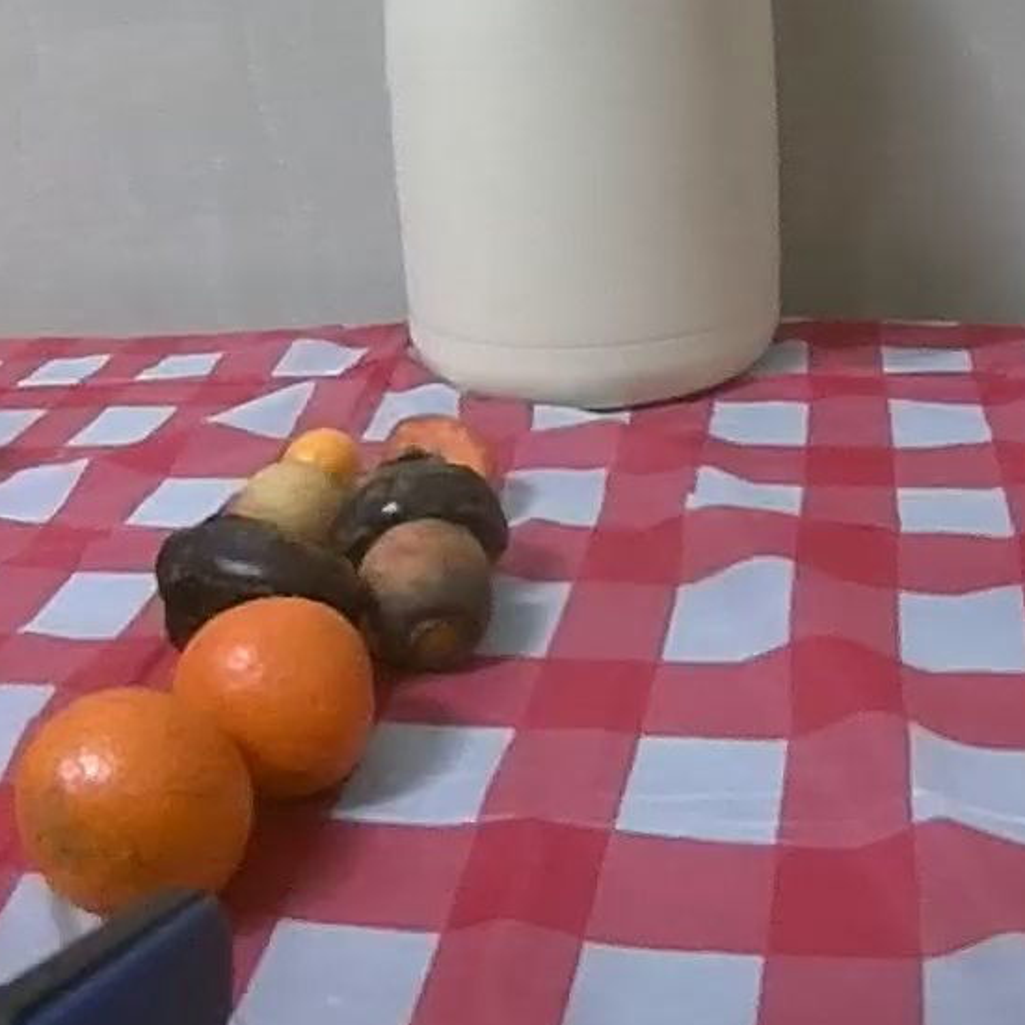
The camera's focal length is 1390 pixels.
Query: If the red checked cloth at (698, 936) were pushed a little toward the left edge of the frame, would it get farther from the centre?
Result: no
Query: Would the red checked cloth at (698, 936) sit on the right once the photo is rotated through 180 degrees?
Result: no
